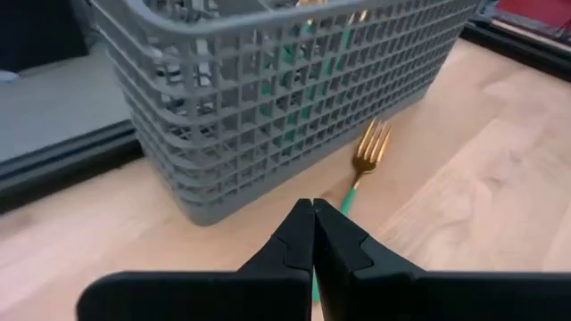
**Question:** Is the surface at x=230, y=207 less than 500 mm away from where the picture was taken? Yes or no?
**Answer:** yes

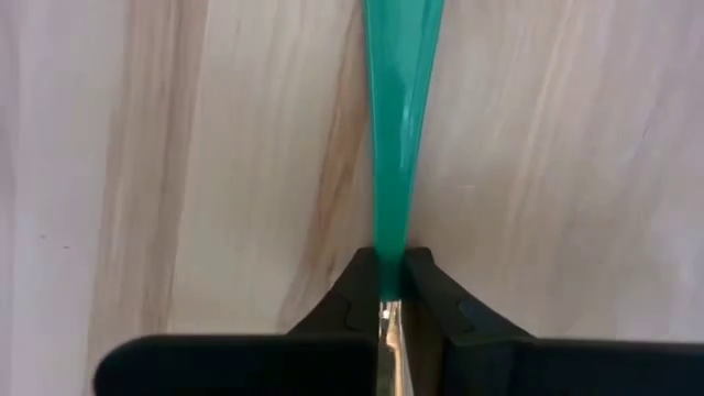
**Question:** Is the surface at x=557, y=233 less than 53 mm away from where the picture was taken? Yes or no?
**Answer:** no

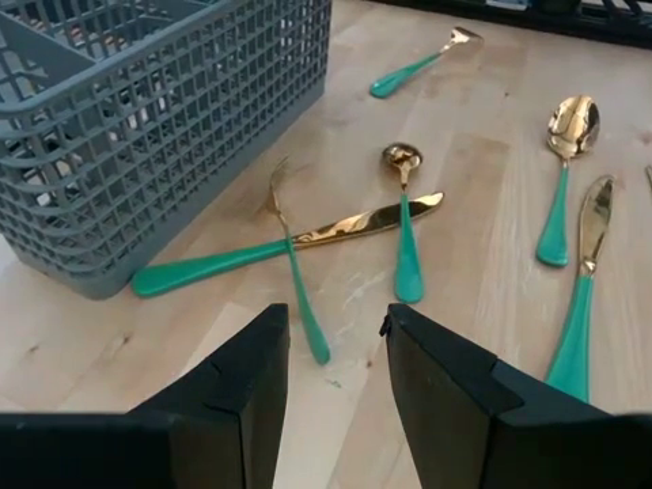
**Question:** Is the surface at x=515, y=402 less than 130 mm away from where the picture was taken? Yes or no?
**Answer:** yes

